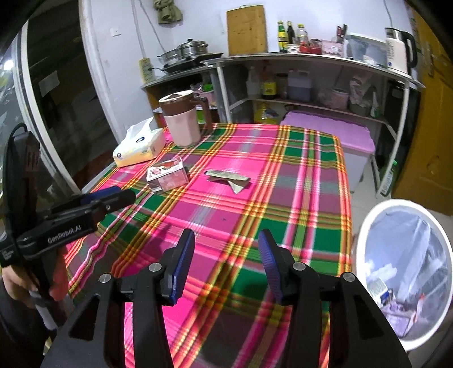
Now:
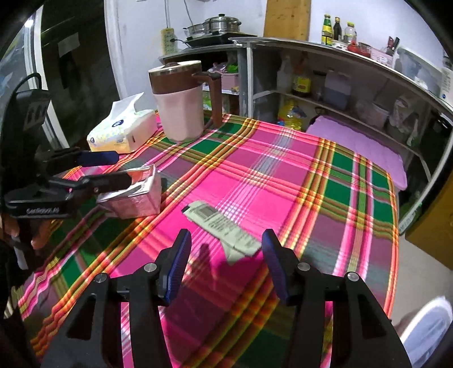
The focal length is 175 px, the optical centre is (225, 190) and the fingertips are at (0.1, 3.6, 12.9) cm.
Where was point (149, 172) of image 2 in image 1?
[177, 160]
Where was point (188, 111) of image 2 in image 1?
[190, 125]
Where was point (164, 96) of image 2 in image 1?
[173, 117]
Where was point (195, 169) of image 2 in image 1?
[203, 158]
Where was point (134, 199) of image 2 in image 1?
[174, 174]
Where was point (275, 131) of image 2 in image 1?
[249, 128]
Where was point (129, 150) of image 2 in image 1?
[152, 157]
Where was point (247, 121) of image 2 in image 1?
[229, 125]
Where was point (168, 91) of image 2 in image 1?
[176, 113]
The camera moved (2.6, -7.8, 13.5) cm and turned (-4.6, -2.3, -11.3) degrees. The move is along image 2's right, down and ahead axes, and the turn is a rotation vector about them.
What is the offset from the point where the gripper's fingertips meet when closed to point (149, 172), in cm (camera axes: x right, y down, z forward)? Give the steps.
Match in image 1: (177, 160)
Lens distortion: too large to triangulate
Estimated depth ≈ 19.1 cm
Right of the camera ≈ -9.0 cm
Down from the camera ≈ -2.1 cm
Offset = (right, down, depth) - fingertips = (-9.0, -2.1, 19.1) - (0.1, 3.6, 12.9) = (-9.1, -5.7, 6.2) cm
Is that point where the fingertips would close? no
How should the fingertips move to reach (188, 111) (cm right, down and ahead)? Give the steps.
Match in image 1: (190, 125)
Lens distortion: too large to triangulate
Estimated depth ≈ 25.4 cm
Right of the camera ≈ -5.8 cm
Down from the camera ≈ -12.5 cm
Offset = (right, down, depth) - fingertips = (-5.8, -12.5, 25.4) - (0.1, 3.6, 12.9) = (-5.9, -16.1, 12.5) cm
Is that point where the fingertips would close? no
